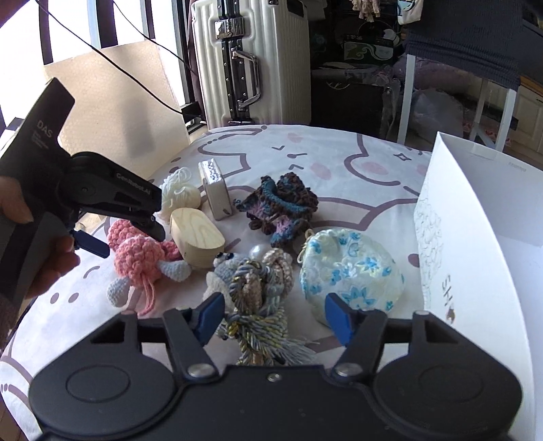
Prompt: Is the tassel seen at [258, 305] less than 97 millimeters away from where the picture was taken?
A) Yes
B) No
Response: B

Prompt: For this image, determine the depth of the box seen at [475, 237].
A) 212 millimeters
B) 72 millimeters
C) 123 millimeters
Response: C

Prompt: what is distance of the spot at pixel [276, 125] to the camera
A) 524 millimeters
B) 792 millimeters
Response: A

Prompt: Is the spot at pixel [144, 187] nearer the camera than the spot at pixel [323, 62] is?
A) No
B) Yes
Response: B

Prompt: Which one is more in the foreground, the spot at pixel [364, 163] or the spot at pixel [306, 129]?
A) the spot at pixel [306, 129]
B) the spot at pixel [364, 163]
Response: B

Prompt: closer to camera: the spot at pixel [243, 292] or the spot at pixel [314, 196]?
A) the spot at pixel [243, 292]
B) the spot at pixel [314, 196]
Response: A

